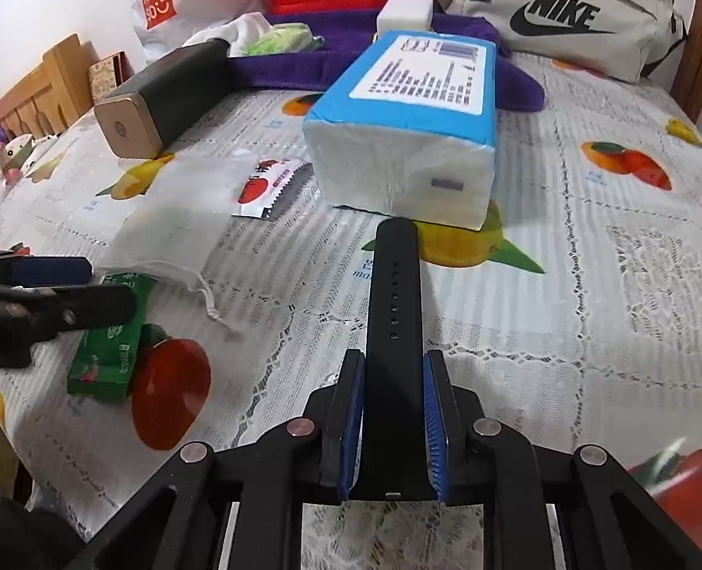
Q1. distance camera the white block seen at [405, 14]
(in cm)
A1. Roughly 26.8 cm.

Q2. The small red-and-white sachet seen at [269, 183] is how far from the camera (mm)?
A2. Roughly 197 mm.

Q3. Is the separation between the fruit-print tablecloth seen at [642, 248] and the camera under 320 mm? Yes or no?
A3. Yes.

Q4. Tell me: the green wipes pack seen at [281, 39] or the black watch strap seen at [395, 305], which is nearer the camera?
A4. The black watch strap.

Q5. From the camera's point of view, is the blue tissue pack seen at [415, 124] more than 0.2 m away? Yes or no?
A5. No.

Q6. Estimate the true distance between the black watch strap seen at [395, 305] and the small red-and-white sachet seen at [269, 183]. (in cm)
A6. Roughly 11.2 cm.

